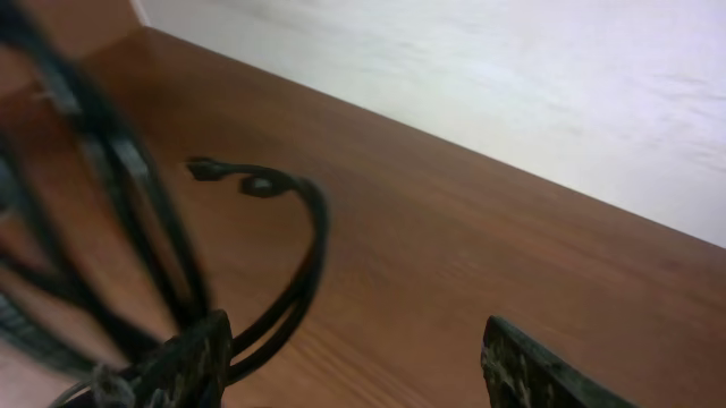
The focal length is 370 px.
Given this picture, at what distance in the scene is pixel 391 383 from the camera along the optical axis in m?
0.40

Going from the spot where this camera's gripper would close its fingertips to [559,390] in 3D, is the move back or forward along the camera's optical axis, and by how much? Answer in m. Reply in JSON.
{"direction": "back", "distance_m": 0.035}

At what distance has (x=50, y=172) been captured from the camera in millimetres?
596

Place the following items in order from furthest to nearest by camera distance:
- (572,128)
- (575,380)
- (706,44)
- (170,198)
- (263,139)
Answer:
(263,139) > (170,198) > (572,128) > (706,44) > (575,380)

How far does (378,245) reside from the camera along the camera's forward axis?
0.51 metres

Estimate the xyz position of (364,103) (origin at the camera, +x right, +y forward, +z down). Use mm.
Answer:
(8, 690, -185)

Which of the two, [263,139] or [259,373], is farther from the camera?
[263,139]

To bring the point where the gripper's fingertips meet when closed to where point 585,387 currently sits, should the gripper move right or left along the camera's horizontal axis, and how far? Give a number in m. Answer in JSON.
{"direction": "right", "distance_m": 0.037}

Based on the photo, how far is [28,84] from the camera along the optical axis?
0.74 metres

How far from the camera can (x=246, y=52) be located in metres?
0.77

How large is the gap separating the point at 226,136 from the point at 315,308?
1.206ft

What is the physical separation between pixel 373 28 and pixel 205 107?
35.5 centimetres

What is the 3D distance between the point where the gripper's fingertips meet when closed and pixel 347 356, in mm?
350

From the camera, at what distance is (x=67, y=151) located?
628 mm

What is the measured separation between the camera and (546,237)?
0.52 meters

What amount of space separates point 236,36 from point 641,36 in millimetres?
689

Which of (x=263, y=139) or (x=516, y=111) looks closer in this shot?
(x=516, y=111)

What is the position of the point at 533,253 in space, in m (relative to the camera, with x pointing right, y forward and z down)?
(0.236, 0.500, 0.070)

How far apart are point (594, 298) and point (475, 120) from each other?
0.30 m

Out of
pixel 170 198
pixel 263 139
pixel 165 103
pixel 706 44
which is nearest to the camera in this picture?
pixel 706 44

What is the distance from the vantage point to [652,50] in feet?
1.32

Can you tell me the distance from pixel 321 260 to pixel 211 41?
610 millimetres

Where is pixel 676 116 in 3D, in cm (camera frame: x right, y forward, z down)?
(37.2, 42.9, -10.1)

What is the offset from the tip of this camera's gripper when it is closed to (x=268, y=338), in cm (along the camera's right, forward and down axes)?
(-10.7, 33.4, 12.4)

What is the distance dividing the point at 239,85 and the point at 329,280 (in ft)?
1.58

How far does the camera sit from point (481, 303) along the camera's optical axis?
455mm

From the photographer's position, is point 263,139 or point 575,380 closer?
point 575,380
